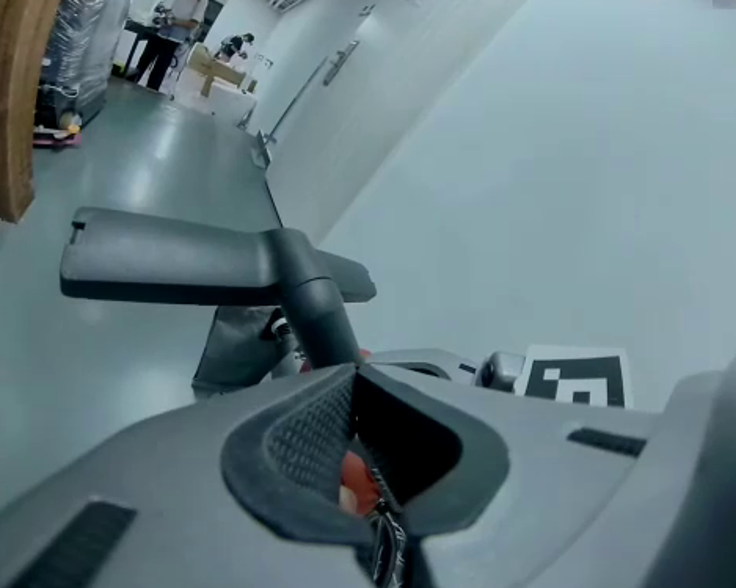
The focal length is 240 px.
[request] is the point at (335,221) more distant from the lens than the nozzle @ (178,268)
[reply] yes
